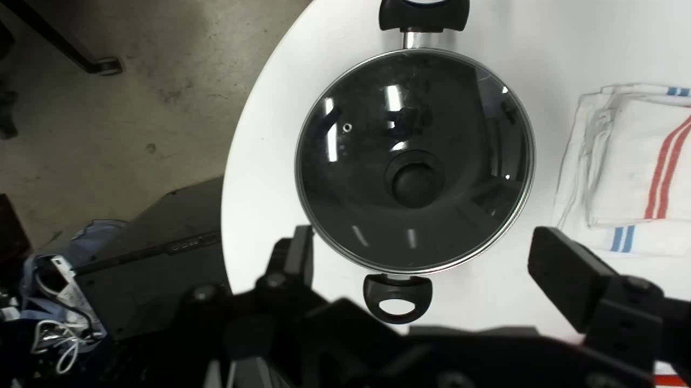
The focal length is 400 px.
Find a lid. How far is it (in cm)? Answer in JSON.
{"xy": [361, 205], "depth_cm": 44.5}
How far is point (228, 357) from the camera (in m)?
0.11
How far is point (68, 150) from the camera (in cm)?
136.9
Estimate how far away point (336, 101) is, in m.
0.40
